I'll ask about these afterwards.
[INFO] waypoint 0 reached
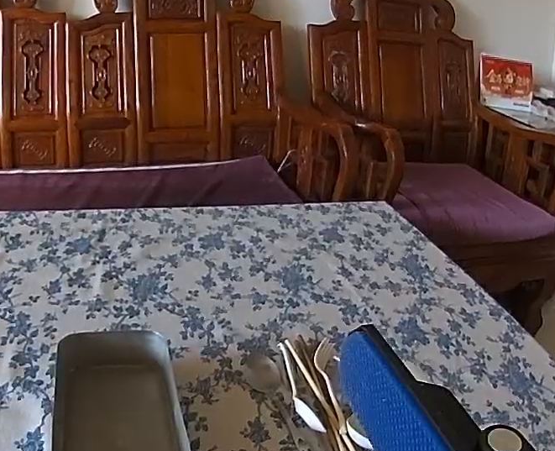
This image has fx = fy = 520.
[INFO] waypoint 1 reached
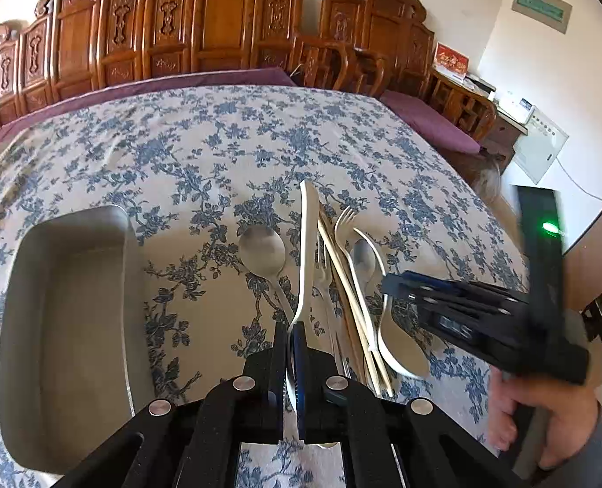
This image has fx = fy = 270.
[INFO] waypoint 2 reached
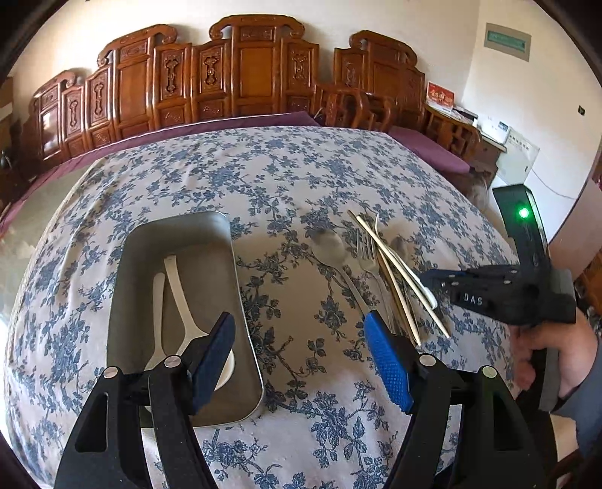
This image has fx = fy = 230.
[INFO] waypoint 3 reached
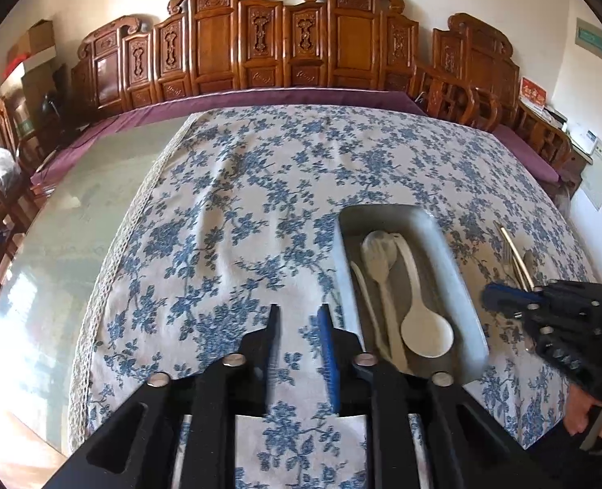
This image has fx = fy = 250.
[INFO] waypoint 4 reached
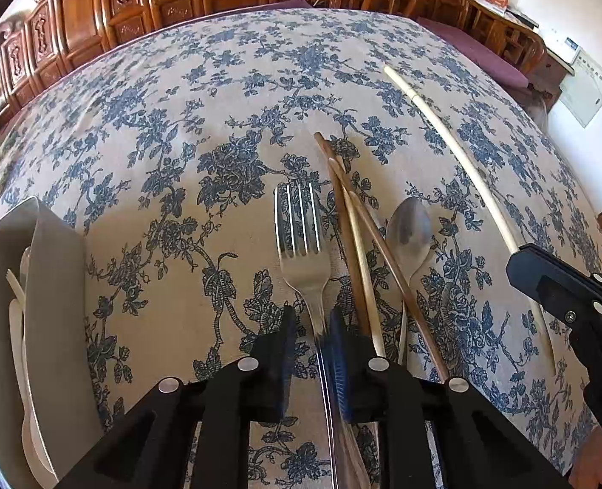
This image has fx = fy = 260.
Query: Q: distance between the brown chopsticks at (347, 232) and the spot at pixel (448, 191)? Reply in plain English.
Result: Looks like 9 centimeters.
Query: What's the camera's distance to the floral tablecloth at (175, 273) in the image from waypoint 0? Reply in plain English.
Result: The floral tablecloth at (175, 273) in the image from waypoint 0 sits about 79 centimeters away.
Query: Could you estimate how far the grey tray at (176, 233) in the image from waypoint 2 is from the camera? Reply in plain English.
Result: Depth: 24 centimeters.
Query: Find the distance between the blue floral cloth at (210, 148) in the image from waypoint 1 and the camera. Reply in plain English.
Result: That's 36 centimeters.
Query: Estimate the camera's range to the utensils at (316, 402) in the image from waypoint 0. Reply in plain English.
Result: Looks like 57 centimeters.
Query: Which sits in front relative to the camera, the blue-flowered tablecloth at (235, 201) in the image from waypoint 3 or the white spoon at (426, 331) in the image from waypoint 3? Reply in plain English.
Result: The white spoon is closer to the camera.
